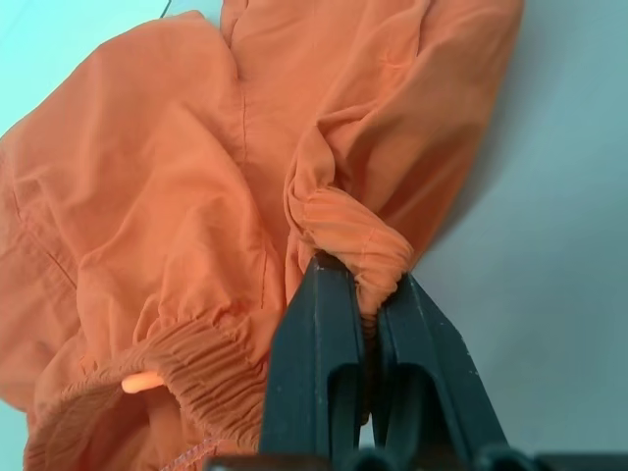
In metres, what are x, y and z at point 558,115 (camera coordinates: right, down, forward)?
(0.114, -0.056, 0.178)

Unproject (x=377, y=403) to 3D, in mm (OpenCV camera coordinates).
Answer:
(11, 30, 68)

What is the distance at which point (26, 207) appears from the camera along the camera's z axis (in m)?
0.234

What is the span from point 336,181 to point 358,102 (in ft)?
0.109

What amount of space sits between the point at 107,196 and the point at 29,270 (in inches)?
2.29

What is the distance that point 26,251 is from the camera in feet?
0.722

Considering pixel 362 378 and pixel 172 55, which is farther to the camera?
pixel 172 55

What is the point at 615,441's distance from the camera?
129 millimetres

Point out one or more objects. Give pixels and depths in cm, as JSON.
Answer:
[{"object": "gathered elastic waistband", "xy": [359, 249], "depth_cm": 7.2}]

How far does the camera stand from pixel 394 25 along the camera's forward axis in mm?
137

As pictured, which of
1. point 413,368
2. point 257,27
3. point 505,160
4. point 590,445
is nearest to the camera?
point 413,368

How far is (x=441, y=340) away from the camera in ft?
0.212

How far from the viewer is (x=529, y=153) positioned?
177 mm

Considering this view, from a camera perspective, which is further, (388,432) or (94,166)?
(94,166)

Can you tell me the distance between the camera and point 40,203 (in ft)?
0.761

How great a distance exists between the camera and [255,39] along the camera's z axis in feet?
0.810

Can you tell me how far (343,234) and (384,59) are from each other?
8.3cm

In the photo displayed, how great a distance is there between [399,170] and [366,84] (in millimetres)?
31
